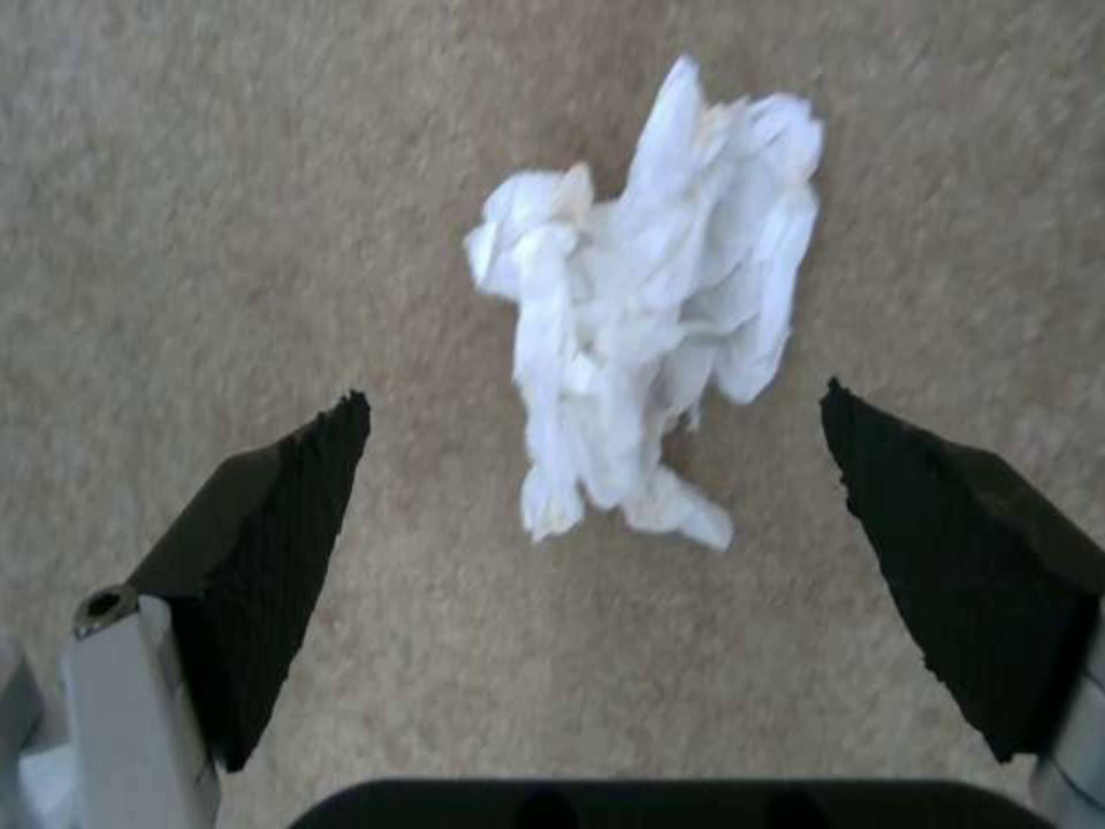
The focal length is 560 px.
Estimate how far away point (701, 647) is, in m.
0.164
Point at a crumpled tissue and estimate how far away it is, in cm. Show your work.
Position in the image: (645, 298)
Edge pixels: (469, 264), (786, 341)
Size in pixels = √((786 − 469)² + (341 − 264)²) = 326 px
Real size ≈ 8.3 cm
Distance = focal length × real size ÷ size in pixels = 560 × 8.3 ÷ 326 = 14.3 cm
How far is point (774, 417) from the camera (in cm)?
15.3
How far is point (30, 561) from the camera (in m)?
0.215
